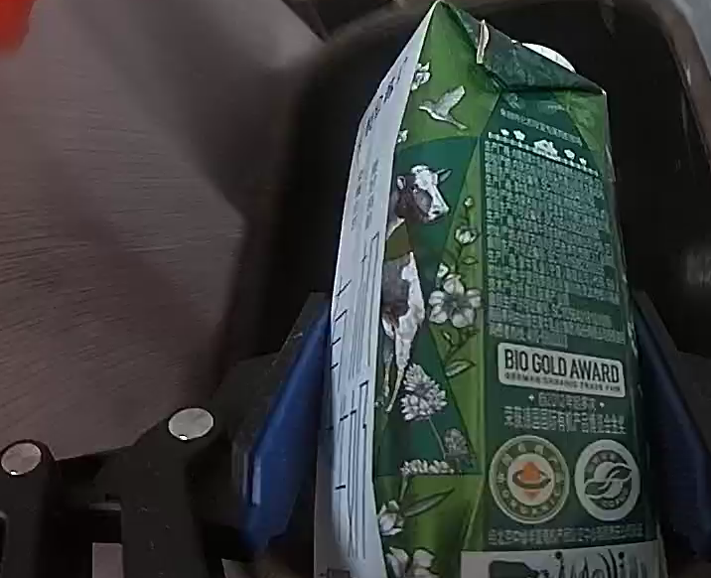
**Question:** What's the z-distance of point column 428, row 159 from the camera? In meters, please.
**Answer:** About 0.095m

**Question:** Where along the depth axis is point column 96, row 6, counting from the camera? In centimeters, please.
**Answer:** About 21.6cm

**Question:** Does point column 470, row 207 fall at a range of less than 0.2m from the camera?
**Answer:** Yes

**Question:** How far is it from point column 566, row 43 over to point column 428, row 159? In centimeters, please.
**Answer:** About 23.5cm

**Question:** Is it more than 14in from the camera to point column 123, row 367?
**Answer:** No

